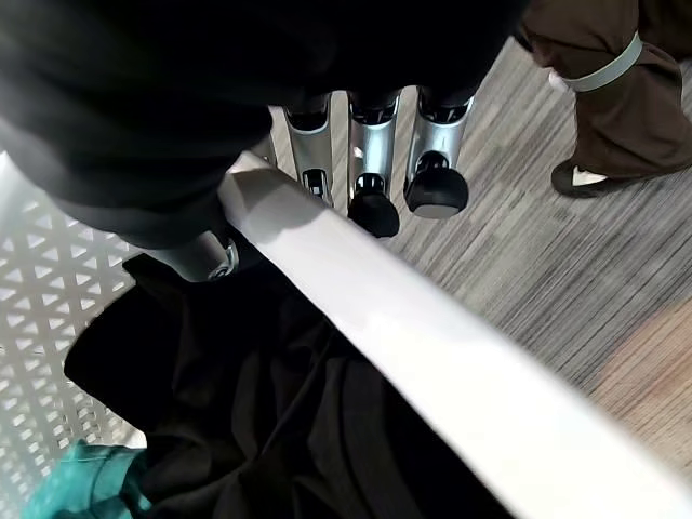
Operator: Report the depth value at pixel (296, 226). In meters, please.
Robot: 0.090 metres
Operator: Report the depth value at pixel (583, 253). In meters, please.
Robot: 0.656 metres
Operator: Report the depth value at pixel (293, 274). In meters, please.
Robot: 0.090 metres
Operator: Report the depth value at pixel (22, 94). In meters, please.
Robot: 0.042 metres
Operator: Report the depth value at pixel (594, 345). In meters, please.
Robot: 0.612 metres
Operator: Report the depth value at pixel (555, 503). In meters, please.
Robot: 0.057 metres
